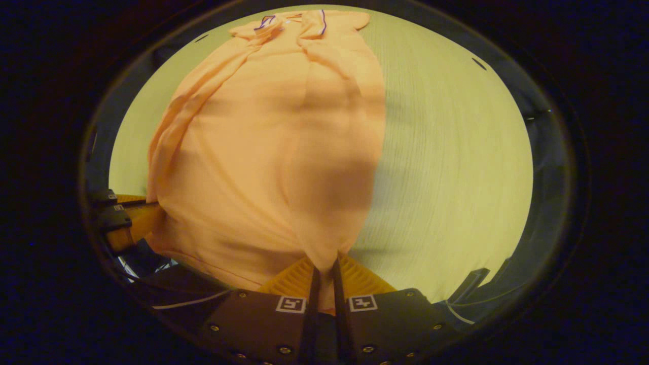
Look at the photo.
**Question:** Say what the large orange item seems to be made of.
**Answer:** Soft fabric

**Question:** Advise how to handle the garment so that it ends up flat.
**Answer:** Hold it by its edges and pull gently outward to smooth out the wrinkles.

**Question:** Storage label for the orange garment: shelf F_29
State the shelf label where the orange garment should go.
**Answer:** Shelf F_29

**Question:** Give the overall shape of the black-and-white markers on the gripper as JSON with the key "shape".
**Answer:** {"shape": "square"}

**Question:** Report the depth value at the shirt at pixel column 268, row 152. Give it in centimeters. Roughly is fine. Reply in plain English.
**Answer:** The depth is 12 cm.

